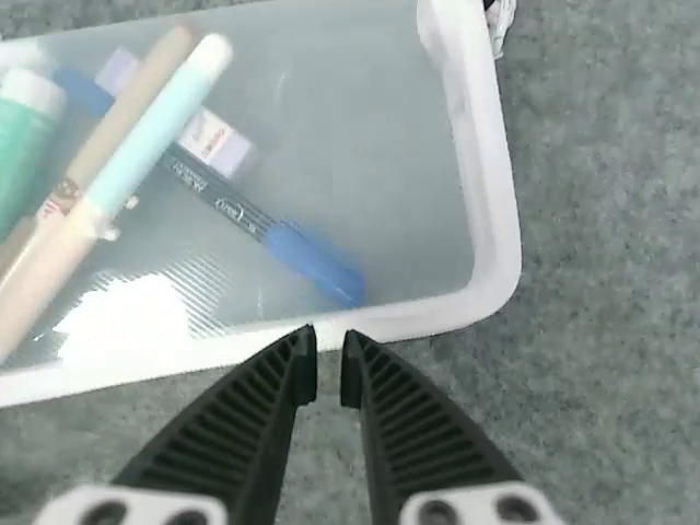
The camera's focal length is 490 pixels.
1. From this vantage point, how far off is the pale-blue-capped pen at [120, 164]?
19.4 centimetres
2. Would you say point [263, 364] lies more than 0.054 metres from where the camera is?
yes
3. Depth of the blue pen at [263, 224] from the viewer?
19.3 centimetres
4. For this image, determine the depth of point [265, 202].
19.4 centimetres
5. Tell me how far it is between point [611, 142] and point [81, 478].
25.3 centimetres
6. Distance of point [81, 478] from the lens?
18.1 centimetres
